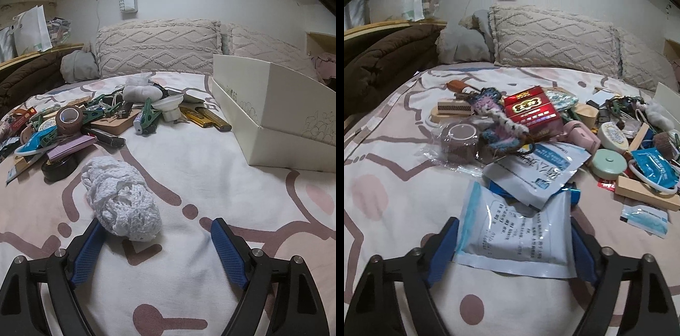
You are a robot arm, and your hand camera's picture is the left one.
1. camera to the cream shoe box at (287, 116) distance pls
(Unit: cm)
Looks like 12.6 cm.
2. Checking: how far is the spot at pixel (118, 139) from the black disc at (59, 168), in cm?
About 8.0 cm apart.
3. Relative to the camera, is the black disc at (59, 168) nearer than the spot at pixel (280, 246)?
No.
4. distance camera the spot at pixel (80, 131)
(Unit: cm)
About 21.4 cm.
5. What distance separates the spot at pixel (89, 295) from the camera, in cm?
Somewhere near 6.3 cm.
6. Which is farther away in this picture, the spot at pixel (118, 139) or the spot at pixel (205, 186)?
The spot at pixel (118, 139), I'd say.
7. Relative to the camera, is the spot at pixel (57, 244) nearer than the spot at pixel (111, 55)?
Yes.
